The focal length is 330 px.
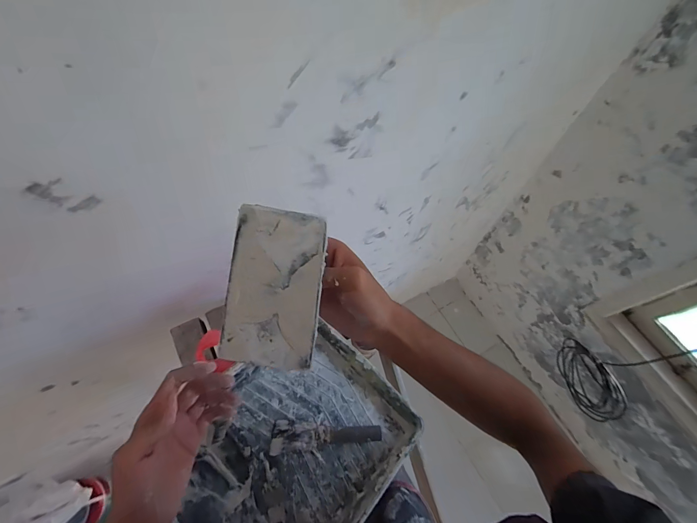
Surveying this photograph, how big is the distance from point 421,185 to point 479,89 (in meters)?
0.241

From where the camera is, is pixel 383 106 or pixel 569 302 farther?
pixel 569 302

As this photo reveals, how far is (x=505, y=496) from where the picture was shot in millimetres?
732

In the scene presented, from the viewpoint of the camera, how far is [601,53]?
0.786 meters

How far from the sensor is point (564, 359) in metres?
1.372

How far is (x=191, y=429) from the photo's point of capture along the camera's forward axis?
356 mm

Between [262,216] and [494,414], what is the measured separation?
0.337 metres

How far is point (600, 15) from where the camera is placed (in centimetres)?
73.0

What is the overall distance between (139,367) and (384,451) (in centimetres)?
50.8

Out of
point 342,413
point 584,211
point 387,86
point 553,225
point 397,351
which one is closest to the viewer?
point 397,351

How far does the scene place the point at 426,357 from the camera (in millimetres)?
353

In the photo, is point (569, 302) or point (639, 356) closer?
point (639, 356)

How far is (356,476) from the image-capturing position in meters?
0.497

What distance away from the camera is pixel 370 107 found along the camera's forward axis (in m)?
0.506

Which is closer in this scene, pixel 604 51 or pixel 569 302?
pixel 604 51

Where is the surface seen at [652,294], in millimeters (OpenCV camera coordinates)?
(950, 104, 1037)

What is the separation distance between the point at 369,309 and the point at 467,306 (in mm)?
1658

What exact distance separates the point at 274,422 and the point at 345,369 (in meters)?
0.141

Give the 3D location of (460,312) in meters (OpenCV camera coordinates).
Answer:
(0.618, 0.280, 1.836)

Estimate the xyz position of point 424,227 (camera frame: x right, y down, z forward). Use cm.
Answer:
(24.7, -11.0, 107.6)

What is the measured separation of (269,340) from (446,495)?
31.02 inches

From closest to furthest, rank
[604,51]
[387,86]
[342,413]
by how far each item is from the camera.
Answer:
[387,86], [342,413], [604,51]

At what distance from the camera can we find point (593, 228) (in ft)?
3.464
